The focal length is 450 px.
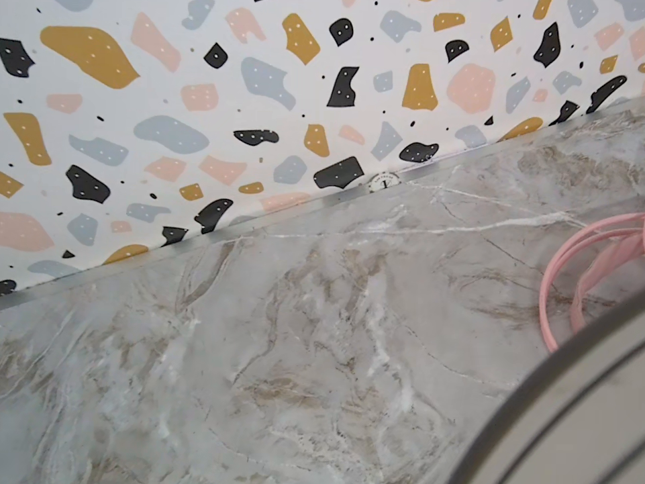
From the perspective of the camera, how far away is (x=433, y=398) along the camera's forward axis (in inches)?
14.57

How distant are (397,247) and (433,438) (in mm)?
196

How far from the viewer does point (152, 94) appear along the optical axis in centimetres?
46.9

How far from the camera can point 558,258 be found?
1.322 ft

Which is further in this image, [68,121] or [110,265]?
[110,265]

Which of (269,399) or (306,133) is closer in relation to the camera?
(269,399)

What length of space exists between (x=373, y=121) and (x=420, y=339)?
0.241m

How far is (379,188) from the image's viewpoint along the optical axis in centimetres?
55.5

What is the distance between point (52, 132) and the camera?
18.85 inches

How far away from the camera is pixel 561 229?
1.448 feet

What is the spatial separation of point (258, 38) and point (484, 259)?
282 mm

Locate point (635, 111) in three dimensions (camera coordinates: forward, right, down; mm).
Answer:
(516, 385, -153)

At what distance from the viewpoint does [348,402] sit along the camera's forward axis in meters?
0.391

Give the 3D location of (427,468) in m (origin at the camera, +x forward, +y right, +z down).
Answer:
(0.338, 0.085, 0.172)

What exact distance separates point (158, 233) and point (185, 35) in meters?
0.216

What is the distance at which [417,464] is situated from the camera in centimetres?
34.2

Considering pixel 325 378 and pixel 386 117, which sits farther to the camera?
pixel 386 117

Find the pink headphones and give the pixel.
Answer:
[619,251]
